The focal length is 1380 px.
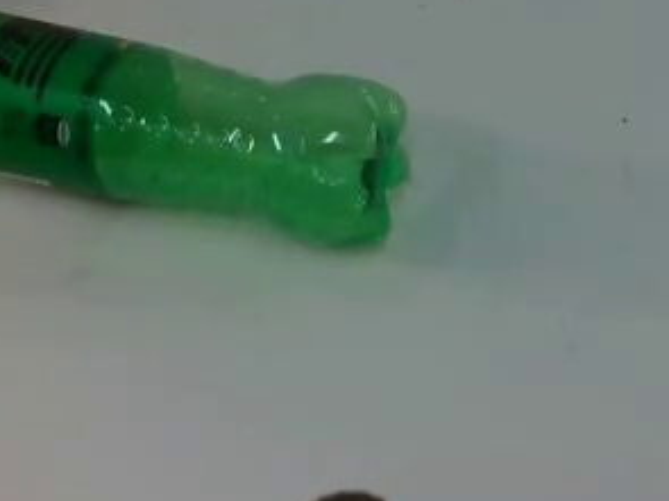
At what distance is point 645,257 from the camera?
1.565ft

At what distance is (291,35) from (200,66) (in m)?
0.087

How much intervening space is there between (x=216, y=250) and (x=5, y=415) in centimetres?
9.1

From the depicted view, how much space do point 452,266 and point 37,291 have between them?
0.478 feet

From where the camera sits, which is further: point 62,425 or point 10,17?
point 10,17

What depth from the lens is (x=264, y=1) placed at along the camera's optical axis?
0.583 meters

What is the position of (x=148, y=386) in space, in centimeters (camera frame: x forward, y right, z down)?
(46.7, -6.1, 4.5)

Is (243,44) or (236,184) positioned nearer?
(236,184)

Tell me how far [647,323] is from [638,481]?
0.060 meters

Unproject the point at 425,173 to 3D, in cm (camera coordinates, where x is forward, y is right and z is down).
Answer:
(51.3, 3.4, -2.9)

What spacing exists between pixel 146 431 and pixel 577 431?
13.9 cm

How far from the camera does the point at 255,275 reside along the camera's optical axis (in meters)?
0.491

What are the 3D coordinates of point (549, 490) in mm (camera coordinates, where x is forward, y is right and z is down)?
(425, 66, 74)

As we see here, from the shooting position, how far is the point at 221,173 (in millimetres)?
474

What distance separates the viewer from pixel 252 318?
47.9 centimetres

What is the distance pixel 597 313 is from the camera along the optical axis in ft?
1.524

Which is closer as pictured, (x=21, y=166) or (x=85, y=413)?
(x=85, y=413)

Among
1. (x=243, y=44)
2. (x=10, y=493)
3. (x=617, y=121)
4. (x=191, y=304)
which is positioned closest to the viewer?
(x=10, y=493)

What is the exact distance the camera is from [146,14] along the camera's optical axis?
585 millimetres

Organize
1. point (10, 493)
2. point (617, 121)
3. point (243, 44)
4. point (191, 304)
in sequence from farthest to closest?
1. point (243, 44)
2. point (617, 121)
3. point (191, 304)
4. point (10, 493)

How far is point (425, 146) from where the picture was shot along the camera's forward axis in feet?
1.709

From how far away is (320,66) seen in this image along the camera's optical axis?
0.554 metres

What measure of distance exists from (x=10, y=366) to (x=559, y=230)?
19.4cm
